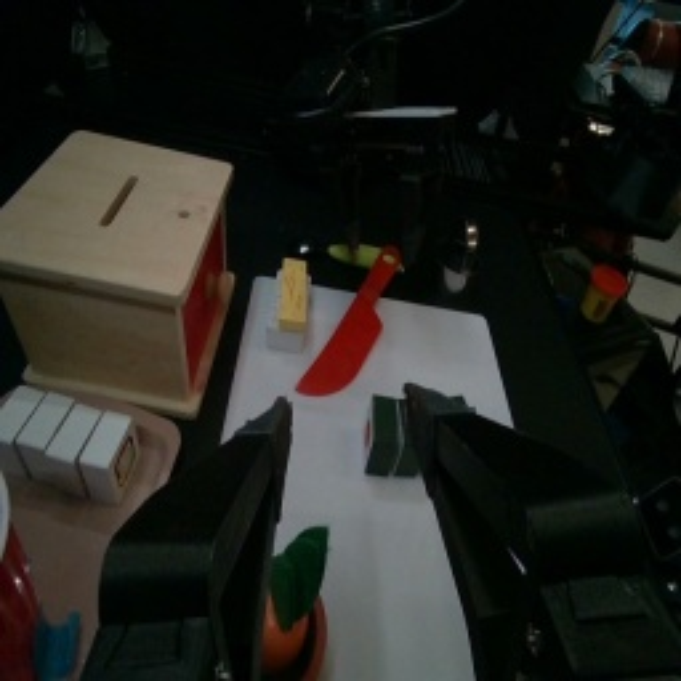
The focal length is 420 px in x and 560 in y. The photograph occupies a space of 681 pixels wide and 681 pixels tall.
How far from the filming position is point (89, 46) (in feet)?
2.145

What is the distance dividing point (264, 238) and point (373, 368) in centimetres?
21.3

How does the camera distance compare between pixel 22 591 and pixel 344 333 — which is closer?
pixel 22 591

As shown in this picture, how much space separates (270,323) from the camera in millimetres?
424

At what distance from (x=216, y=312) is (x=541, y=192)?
55.2cm

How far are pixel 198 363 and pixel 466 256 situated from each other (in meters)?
0.325

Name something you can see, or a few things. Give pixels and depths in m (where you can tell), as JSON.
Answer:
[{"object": "green sushi roll", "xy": [387, 440], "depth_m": 0.340}, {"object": "wooden box", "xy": [121, 243], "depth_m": 0.321}, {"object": "small orange-and-green toy", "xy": [293, 599]}]

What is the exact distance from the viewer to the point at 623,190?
543 millimetres

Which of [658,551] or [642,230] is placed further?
[642,230]

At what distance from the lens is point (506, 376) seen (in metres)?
0.466

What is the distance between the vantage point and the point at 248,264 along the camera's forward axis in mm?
513

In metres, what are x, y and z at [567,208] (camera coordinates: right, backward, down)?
(0.356, -0.650, -0.159)

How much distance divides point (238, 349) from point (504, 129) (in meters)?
0.536

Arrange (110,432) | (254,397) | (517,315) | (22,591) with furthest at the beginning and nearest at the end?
(517,315)
(254,397)
(110,432)
(22,591)

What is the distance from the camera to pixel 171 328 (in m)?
0.323

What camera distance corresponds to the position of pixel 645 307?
102.3cm

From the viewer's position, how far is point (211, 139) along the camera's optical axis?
668mm

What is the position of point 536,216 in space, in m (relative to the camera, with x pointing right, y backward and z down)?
(0.318, -0.678, -0.155)
